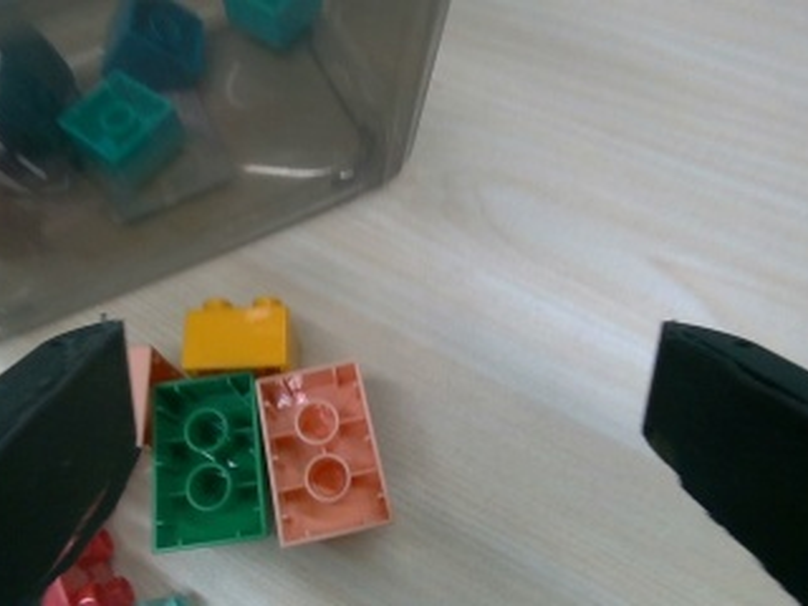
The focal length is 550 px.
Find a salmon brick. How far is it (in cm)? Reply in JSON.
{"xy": [321, 453], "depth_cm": 16.1}
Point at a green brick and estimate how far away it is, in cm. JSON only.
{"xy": [208, 460], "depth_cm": 16.3}
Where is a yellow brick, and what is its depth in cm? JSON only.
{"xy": [238, 337], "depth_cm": 16.4}
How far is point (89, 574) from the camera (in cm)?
15.2
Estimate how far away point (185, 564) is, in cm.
16.9
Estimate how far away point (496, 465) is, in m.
0.175
